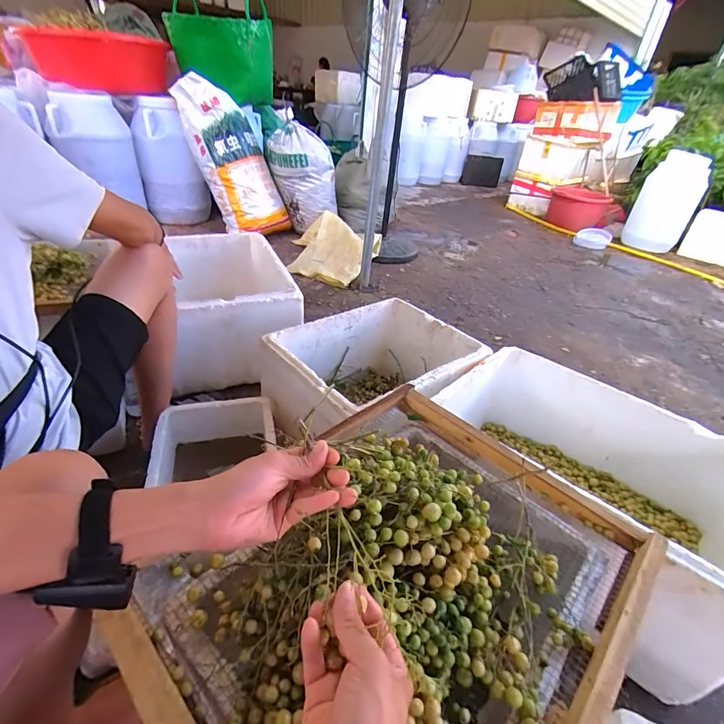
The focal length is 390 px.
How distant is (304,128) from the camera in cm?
213.0

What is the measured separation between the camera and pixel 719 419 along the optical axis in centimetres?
127.2

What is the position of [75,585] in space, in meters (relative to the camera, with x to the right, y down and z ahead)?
(-0.238, 0.186, 0.327)

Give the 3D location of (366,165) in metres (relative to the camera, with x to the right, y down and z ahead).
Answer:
(0.027, -1.168, 2.331)

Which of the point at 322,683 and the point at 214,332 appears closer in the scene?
the point at 322,683

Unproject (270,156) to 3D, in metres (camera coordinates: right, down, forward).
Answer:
(-0.481, -1.087, 2.076)

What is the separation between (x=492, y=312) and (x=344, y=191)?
1241 millimetres

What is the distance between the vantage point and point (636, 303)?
182.9 centimetres

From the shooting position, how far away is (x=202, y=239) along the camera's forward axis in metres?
1.43

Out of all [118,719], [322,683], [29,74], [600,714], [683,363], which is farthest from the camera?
[29,74]

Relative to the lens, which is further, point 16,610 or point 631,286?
point 631,286

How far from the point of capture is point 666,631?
23.24 inches

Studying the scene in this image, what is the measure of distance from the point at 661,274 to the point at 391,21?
1918 millimetres

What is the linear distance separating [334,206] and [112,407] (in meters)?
1.94

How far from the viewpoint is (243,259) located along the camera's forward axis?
1.42 meters

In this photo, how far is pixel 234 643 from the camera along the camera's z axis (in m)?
0.42

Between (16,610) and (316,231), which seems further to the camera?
(316,231)

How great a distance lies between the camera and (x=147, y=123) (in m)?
1.92

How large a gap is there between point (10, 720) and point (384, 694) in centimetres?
45.8

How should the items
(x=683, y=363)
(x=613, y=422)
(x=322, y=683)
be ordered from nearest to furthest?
(x=322, y=683)
(x=613, y=422)
(x=683, y=363)

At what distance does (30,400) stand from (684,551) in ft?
3.15

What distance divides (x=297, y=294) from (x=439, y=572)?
0.84 metres

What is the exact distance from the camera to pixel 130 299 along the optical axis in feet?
2.43
